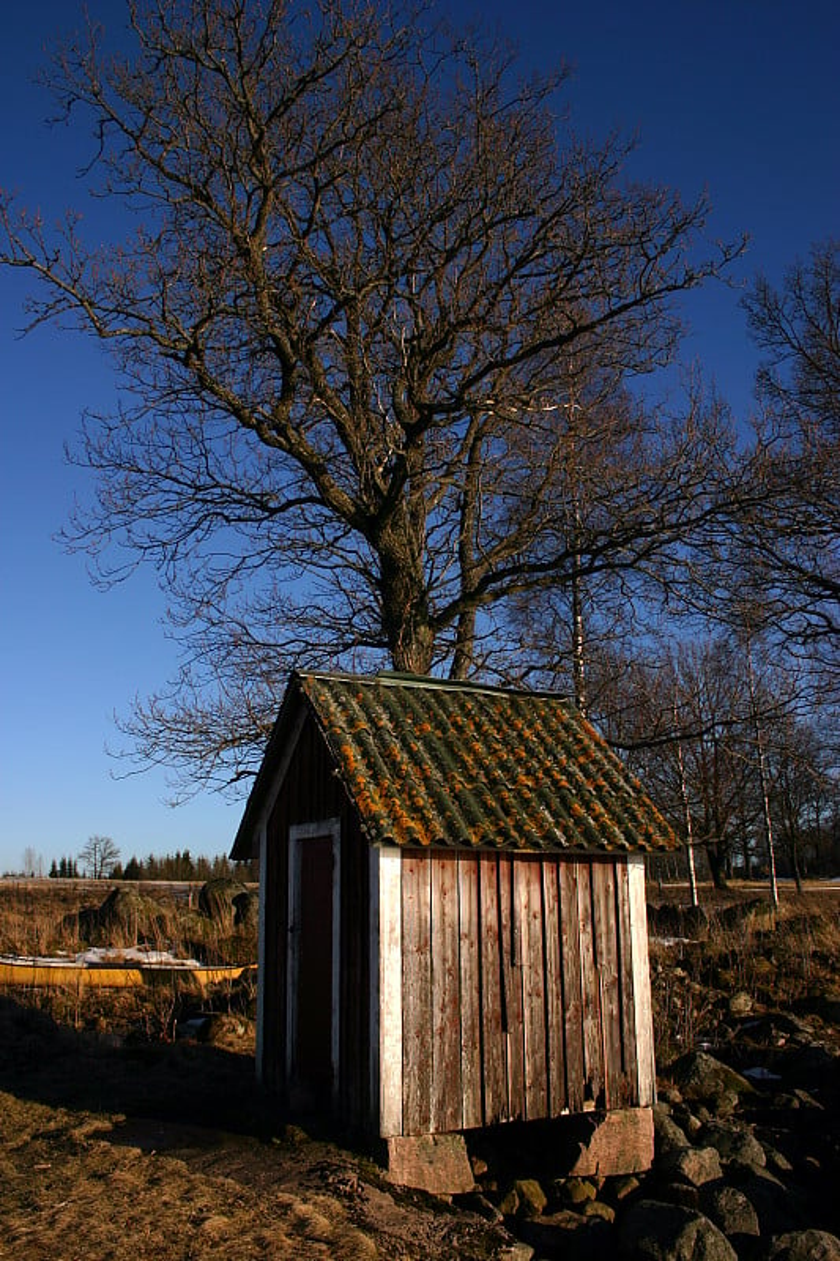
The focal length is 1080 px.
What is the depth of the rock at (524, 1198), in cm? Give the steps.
Opposite edges: (501, 1204), (547, 1203)
Physical span ≈ 35.4 cm
Span in pixels = √((547 - 501)² + (1204 - 1203)²) = 46 px
Distance = focal length × physical span / span in pixels = 1080 × 35.4 / 46 = 831.1 cm
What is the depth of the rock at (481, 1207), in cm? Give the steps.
Opposite edges: (452, 1197), (504, 1219)
Physical span ≈ 41.2 cm
Span in pixels = √((504 - 452)² + (1219 - 1197)²) = 56 px
Distance = focal length × physical span / span in pixels = 1080 × 41.2 / 56 = 794.6 cm
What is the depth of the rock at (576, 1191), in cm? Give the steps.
Opposite edges: (558, 1189), (598, 1189)
Physical span ≈ 31.3 cm
Span in pixels = 598 - 558 = 40 px
Distance = focal length × physical span / span in pixels = 1080 × 31.3 / 40 = 845.1 cm
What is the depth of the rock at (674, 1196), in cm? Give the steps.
Opposite edges: (656, 1189), (698, 1199)
Physical span ≈ 34.6 cm
Span in pixels = √((698 - 656)² + (1199 - 1189)²) = 43 px
Distance = focal length × physical span / span in pixels = 1080 × 34.6 / 43 = 869.0 cm
